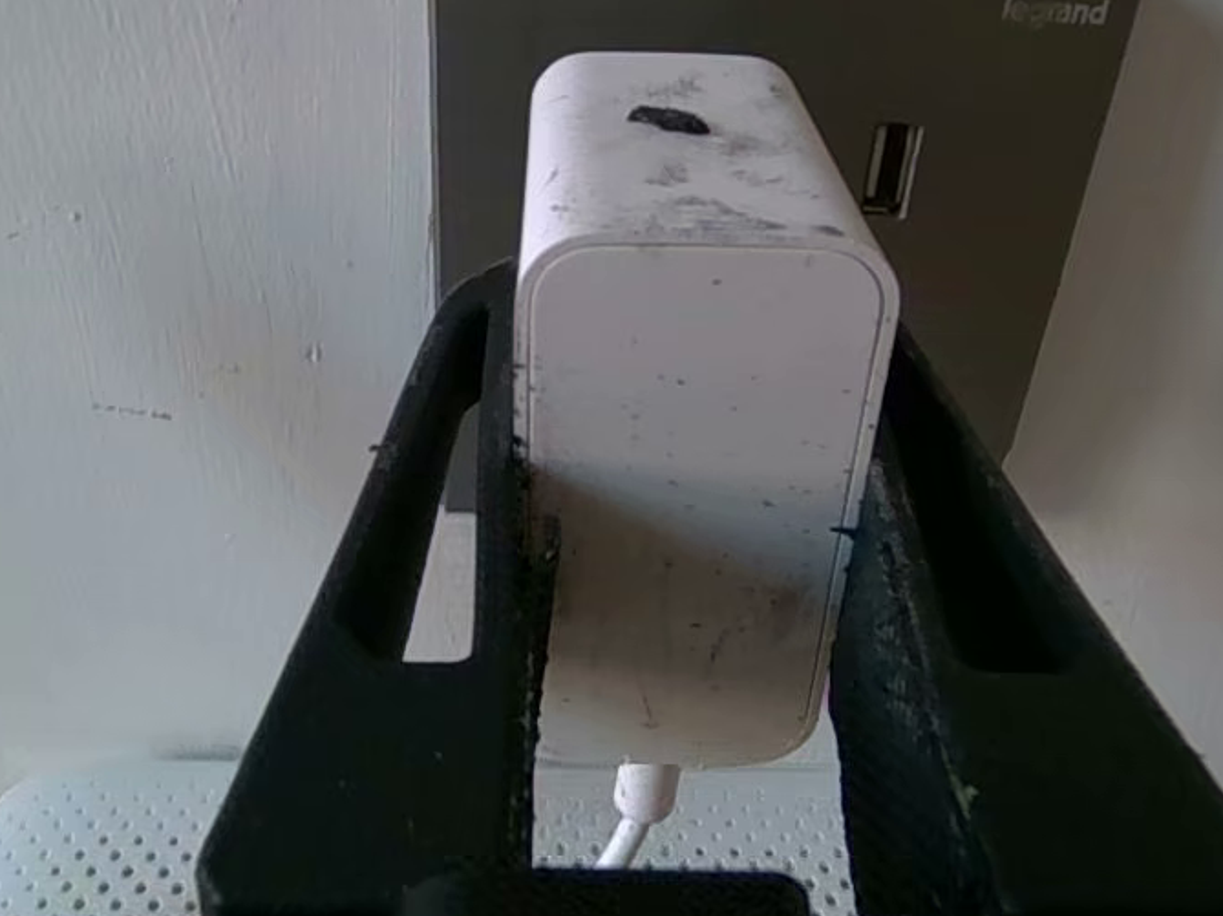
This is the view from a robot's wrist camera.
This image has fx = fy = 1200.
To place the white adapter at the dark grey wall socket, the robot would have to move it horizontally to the right in the image.
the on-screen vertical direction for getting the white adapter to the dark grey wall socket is up
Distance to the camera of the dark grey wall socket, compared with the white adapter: farther.
